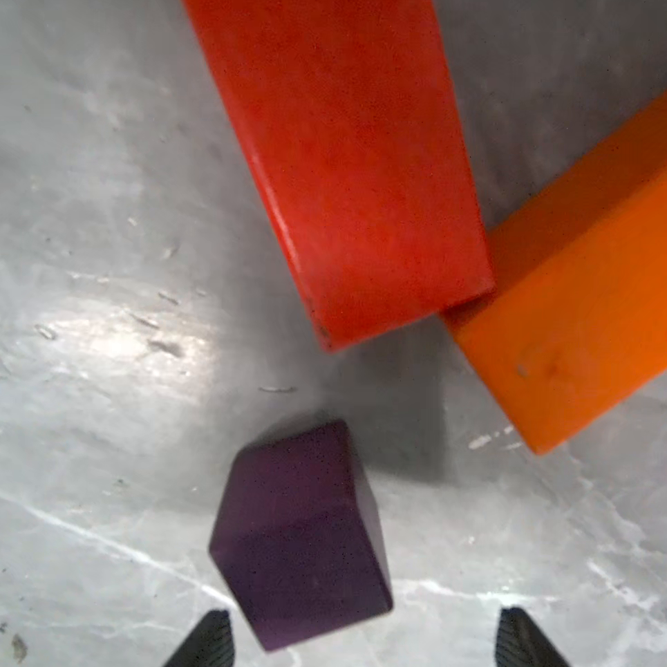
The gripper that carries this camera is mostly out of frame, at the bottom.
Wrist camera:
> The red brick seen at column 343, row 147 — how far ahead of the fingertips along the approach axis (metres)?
0.007 m.
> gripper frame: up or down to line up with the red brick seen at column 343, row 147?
Up.
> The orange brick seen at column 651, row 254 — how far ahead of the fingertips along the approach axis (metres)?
0.014 m.
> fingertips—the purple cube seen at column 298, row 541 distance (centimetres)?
2.5 cm.
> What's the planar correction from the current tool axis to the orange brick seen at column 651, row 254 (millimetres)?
Right 49 mm, up 70 mm.
